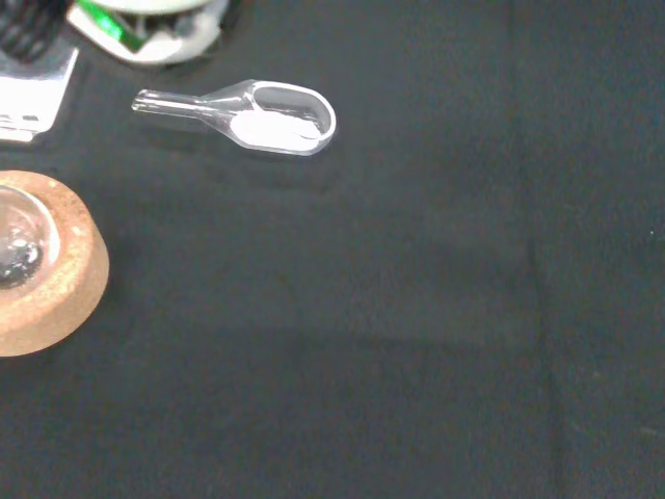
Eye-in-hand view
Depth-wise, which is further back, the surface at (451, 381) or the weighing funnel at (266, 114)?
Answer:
weighing funnel at (266, 114)
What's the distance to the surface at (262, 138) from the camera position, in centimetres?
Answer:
34.0
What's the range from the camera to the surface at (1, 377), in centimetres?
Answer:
28.1
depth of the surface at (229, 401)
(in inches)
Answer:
11.1
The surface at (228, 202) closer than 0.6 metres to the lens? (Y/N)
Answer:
Y
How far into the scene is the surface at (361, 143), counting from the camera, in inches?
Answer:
13.7
